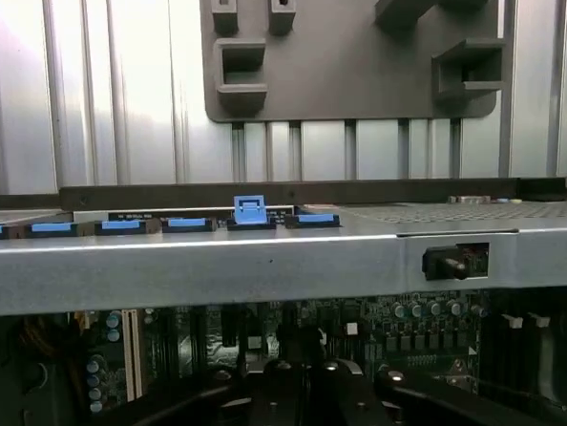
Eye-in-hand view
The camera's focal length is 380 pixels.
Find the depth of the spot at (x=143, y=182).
10.2 inches
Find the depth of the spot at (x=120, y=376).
9.7 inches
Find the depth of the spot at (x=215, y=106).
10.1 inches
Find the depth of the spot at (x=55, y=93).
9.8 inches
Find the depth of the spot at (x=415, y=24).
10.5 inches
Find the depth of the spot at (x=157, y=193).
9.6 inches
